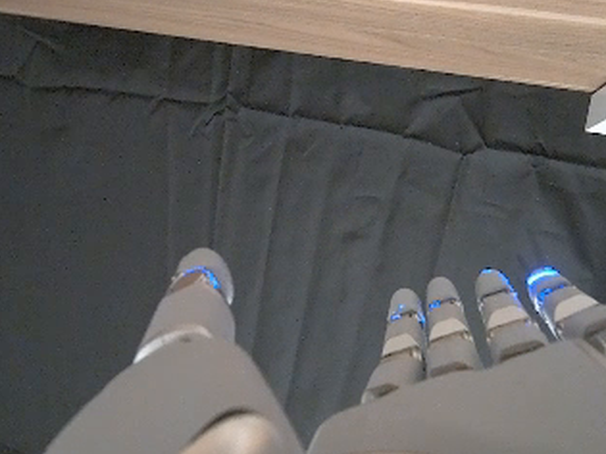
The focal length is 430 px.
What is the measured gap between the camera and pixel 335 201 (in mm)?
712

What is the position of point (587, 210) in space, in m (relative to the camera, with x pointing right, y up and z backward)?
(0.419, 0.021, -0.598)

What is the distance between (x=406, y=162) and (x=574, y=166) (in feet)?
0.788

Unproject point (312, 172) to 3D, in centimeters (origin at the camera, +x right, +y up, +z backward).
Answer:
(1.9, 8.1, -71.8)

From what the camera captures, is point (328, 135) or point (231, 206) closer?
point (328, 135)

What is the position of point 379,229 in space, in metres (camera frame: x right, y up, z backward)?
(0.129, -0.006, -0.692)

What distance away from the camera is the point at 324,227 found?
0.723m

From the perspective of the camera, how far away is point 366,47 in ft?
1.779

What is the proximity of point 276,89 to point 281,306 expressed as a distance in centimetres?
33.9

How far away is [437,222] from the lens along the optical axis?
660 mm

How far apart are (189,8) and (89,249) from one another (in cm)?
50.3

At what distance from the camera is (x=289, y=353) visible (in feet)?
2.515

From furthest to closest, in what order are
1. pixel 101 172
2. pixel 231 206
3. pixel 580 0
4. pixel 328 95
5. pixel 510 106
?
1. pixel 101 172
2. pixel 231 206
3. pixel 328 95
4. pixel 510 106
5. pixel 580 0

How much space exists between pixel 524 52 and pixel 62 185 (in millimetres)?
812

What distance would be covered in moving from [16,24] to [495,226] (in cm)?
89.1

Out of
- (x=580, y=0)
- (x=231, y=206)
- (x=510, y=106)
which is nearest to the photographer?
(x=580, y=0)

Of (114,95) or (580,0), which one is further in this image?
(114,95)

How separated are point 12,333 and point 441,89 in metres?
0.971

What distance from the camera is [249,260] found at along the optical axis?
0.770 meters

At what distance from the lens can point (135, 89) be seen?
78.1 cm

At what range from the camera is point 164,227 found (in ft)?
2.638

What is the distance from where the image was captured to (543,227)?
0.614m
